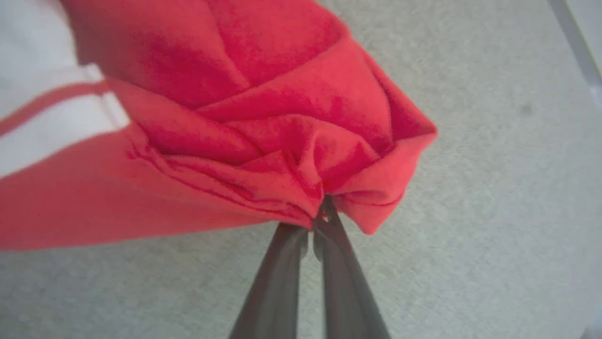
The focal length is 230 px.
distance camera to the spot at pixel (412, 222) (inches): 5.7
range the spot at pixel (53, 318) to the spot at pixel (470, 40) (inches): 11.4
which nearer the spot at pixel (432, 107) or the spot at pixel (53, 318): spot at pixel (53, 318)
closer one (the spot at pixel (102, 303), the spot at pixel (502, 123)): spot at pixel (102, 303)
